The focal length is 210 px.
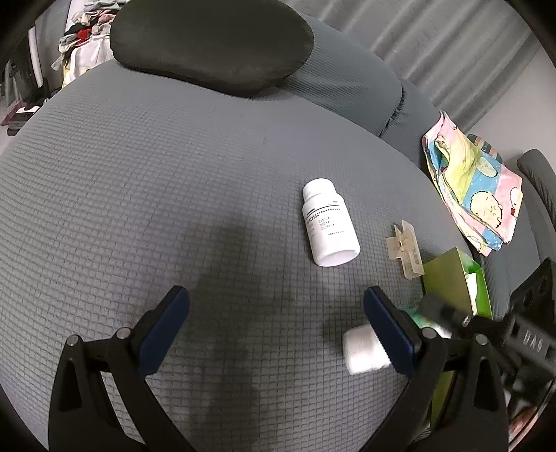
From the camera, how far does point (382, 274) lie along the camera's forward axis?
239 mm

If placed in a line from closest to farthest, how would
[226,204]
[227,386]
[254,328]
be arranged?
[227,386]
[254,328]
[226,204]

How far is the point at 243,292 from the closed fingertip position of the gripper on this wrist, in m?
0.04

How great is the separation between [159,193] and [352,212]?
0.23m

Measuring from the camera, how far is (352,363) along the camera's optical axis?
0.13 m

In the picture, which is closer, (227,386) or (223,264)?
(227,386)

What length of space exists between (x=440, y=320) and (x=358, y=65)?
22.73 inches

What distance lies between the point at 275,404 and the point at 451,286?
10.29 inches

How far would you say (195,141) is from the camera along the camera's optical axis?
0.696 ft

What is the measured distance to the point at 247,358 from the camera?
13.3cm

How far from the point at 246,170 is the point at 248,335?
16.3 centimetres

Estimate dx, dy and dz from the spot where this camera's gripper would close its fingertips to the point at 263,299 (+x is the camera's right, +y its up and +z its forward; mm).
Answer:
(-12, -22, 32)

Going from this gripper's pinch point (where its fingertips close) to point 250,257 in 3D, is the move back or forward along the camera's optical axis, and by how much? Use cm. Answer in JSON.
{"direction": "forward", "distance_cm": 4.5}

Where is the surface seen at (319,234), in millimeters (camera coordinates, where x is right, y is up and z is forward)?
(35, -6, 185)

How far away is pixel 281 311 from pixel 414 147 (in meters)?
0.66

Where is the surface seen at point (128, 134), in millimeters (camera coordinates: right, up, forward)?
(-167, 103, 175)

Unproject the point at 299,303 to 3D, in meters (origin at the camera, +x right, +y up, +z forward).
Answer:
(0.017, -0.064, 0.174)

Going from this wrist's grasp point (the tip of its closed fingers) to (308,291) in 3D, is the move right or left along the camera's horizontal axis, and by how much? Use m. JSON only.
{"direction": "right", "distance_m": 0.026}

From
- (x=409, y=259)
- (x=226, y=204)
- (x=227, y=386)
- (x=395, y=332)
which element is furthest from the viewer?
(x=409, y=259)

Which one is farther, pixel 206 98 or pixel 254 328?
pixel 206 98

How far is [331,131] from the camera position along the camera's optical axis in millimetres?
373

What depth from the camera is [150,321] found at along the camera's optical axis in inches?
2.76

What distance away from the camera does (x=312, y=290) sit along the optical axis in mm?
186

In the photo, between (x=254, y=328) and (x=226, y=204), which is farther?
(x=226, y=204)

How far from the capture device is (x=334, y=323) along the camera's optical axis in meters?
0.18

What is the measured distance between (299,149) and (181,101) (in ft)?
0.61

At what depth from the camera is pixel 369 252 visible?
0.809 feet
